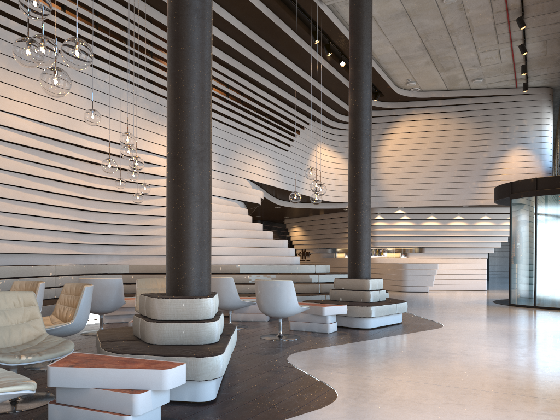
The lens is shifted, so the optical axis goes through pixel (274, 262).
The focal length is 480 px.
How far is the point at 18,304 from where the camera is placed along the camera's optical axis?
3664 millimetres

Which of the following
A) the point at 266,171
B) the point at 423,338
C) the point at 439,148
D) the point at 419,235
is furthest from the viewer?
the point at 419,235

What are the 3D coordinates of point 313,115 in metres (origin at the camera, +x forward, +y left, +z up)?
(14.10, -1.13, 4.28)

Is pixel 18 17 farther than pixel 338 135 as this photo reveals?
No

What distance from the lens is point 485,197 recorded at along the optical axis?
48.0ft

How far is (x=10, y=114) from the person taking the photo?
6.21m

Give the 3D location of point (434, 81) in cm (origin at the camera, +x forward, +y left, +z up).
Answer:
(1380, -458, 518)

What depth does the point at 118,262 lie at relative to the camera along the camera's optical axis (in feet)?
28.8

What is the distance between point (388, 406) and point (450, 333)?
3.74 meters

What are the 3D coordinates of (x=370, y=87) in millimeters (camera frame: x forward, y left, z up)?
(7806, -1556, 2823)

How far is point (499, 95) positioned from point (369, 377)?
13275 mm

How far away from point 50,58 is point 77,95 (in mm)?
4807

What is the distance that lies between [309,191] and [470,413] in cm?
1151

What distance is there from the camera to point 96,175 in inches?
303

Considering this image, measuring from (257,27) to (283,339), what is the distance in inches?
273

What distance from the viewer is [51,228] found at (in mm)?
7276

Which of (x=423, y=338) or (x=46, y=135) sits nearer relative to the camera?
(x=423, y=338)

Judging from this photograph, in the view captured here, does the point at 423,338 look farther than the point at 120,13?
No

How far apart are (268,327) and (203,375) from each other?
3.98 meters

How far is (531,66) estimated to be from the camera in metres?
12.7

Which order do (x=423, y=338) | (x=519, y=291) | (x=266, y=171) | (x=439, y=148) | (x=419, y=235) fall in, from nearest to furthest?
1. (x=423, y=338)
2. (x=519, y=291)
3. (x=266, y=171)
4. (x=439, y=148)
5. (x=419, y=235)

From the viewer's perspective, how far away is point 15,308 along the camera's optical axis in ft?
12.0

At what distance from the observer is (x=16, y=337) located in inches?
141
